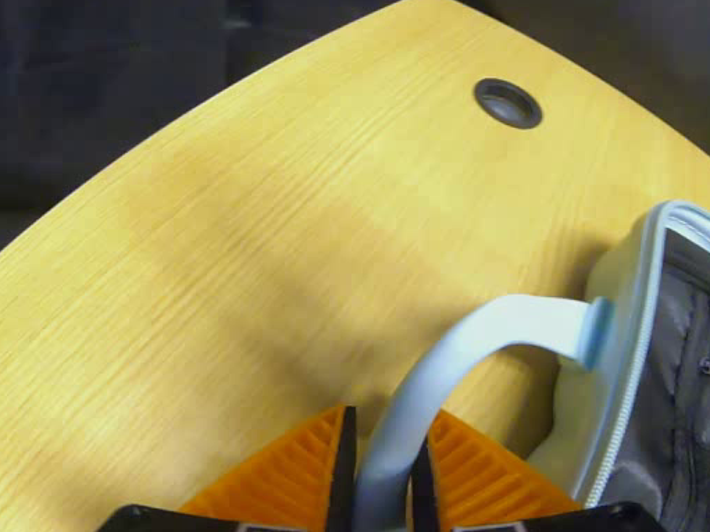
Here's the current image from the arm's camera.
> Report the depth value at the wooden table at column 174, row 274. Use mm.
Maybe 176 millimetres.
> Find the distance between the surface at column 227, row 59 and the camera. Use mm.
495 millimetres from the camera.
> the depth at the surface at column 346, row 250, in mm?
That's 199 millimetres.
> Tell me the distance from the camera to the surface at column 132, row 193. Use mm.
Around 187 millimetres.
